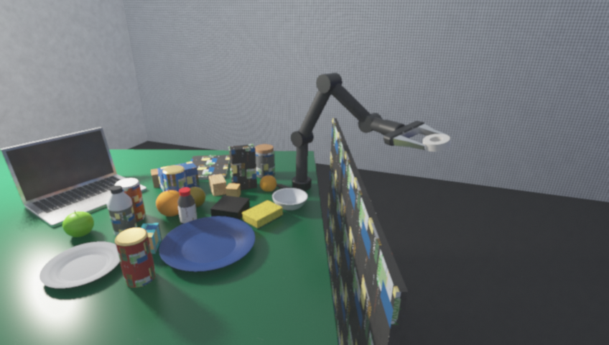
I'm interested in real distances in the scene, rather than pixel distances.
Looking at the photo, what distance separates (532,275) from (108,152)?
2542 millimetres

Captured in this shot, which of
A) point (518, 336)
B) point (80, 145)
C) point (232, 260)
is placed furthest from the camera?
point (518, 336)

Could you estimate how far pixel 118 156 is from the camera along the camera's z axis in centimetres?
151.8

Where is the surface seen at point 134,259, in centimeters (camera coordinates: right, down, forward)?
(-37.0, 18.8, 74.2)

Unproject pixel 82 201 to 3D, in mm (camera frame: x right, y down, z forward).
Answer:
(-726, 95, 1112)

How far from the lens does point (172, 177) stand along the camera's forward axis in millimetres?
1071

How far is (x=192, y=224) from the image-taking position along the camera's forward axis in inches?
38.84

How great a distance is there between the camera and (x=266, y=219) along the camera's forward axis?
1.013m

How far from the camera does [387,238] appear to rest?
2591 mm

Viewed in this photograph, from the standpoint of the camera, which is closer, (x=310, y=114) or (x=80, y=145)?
(x=310, y=114)

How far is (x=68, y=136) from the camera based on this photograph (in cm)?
117.3

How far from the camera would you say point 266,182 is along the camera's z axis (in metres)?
1.193

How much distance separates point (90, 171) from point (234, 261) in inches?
30.00

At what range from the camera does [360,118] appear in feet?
3.492

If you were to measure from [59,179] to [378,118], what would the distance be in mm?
1087

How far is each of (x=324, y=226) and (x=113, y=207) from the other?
1.968m

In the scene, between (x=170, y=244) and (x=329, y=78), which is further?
(x=329, y=78)
